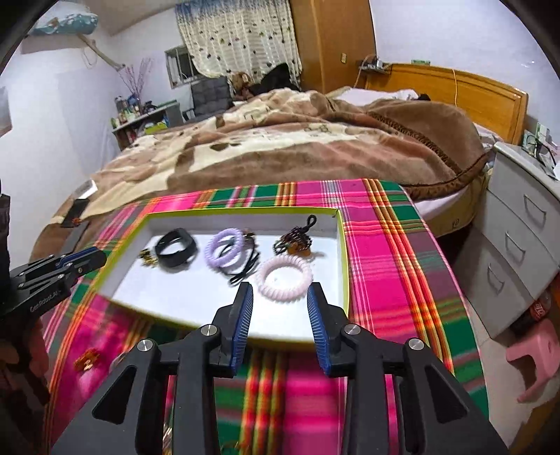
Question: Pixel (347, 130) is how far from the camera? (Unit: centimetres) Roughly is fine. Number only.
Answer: 75

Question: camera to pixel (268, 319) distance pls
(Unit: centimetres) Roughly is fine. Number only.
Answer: 18

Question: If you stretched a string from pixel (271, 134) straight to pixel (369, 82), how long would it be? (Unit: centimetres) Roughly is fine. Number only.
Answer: 143

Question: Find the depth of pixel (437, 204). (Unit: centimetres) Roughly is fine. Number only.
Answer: 45

